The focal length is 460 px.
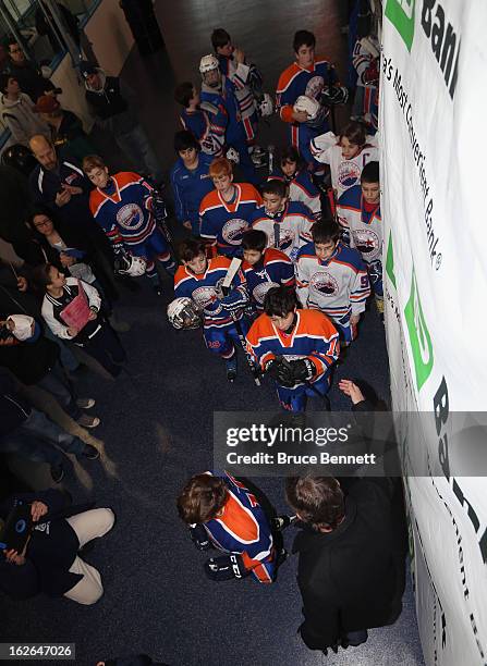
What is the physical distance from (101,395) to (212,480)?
98.6 inches

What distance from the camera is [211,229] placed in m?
4.38

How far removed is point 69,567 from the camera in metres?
3.16

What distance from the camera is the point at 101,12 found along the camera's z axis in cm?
875

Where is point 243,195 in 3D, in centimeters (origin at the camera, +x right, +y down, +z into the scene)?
(0, -123, 415)

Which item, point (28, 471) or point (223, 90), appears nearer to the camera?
point (28, 471)

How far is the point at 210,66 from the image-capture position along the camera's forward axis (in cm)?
515

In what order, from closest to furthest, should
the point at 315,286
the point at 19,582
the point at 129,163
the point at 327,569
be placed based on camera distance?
the point at 327,569
the point at 19,582
the point at 315,286
the point at 129,163

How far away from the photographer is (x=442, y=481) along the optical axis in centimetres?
111

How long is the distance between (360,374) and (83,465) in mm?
2614

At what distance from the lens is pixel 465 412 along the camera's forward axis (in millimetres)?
832

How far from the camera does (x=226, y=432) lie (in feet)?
13.6

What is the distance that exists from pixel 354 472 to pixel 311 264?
1520mm

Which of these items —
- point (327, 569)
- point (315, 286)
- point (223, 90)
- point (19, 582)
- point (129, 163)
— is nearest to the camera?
point (327, 569)

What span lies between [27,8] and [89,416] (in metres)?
7.71

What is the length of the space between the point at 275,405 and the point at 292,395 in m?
0.47

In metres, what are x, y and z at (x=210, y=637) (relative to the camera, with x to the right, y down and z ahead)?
(-0.22, 2.07, 3.15)

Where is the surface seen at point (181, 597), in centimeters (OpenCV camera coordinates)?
(-45, 191, 335)

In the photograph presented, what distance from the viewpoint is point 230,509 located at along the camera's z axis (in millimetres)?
2598

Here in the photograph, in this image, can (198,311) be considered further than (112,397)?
No

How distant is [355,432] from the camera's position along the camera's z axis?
343 cm

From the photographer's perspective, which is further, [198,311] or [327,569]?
[198,311]

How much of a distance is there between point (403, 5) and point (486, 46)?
0.61m
